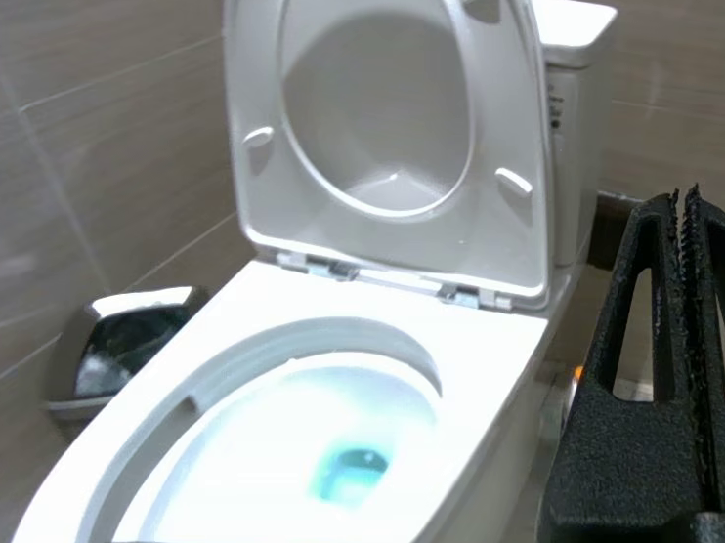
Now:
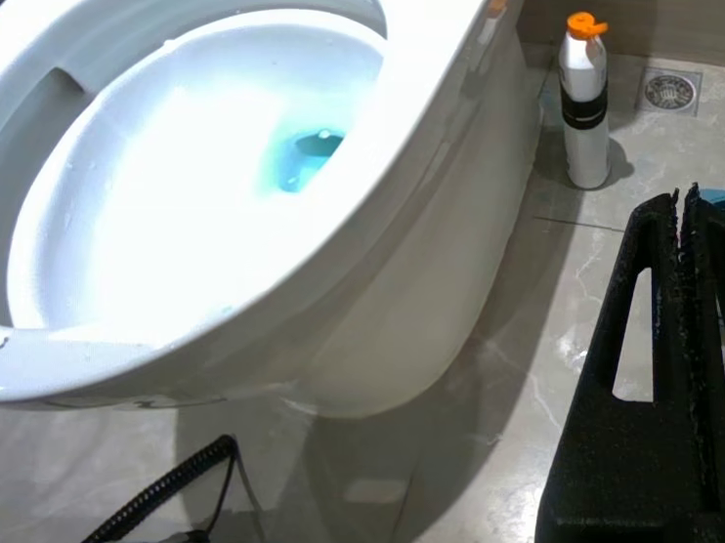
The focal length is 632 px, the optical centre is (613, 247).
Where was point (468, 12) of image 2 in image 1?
[506, 388]
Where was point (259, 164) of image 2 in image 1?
[312, 471]
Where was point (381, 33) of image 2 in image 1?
[434, 385]
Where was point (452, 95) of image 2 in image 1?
[484, 454]
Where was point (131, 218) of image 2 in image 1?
[202, 519]
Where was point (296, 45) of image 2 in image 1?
[365, 380]
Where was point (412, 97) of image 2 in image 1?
[456, 459]
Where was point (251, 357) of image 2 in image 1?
out of view
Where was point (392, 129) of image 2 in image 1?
[438, 486]
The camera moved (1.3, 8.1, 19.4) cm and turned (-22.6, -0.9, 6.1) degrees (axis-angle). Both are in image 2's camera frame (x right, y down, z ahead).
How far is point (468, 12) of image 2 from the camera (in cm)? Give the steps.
In image 1: (506, 388)
Lens distortion: small
Corrected for the turn = (506, 388) rotated by (22.6, 0.9, -6.1) degrees = (520, 146)
Parallax in y = 146 − 12 = 134 px
Pixels from centre = 146 − 247 = -101 px
Depth = (focal length × move down − pixels from centre × move ahead) / parallax = (632 × 8.1 − (-101) × 19.4) / 134 = (5119.2 − (-1959.4)) / 134 = 7078.6 / 134 = 52.8 cm
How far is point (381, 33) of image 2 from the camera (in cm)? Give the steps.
In image 1: (434, 385)
Lens distortion: small
Corrected for the turn = (434, 385) rotated by (22.6, 0.9, -6.1) degrees = (449, 150)
Parallax in y = 150 − 33 = 117 px
Pixels from centre = 150 − 247 = -97 px
Depth = (focal length × move down − pixels from centre × move ahead) / parallax = (632 × 8.1 − (-97) × 19.4) / 117 = (5119.2 − (-1881.8)) / 117 = 7001 / 117 = 59.8 cm
